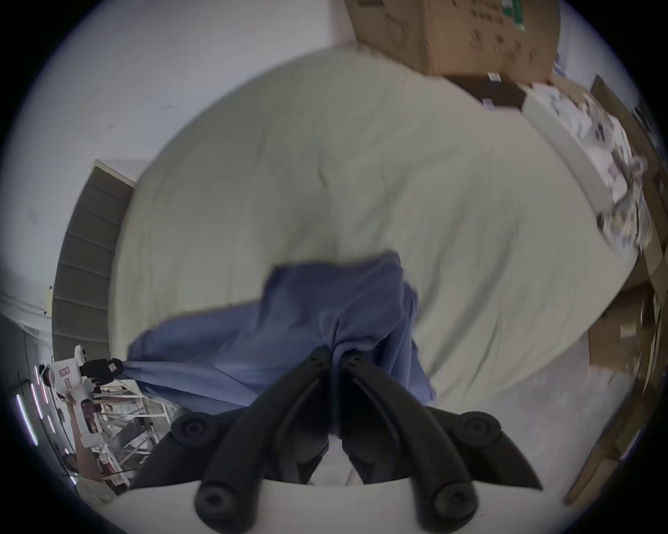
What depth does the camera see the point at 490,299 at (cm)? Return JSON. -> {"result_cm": 17.0}
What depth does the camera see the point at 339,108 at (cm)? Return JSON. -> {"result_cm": 30.8}
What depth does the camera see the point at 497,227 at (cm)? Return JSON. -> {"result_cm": 18.4}
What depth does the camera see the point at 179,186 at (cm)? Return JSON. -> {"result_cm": 41.3}
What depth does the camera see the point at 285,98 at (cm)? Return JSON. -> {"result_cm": 38.1}
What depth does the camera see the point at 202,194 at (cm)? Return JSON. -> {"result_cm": 35.1}
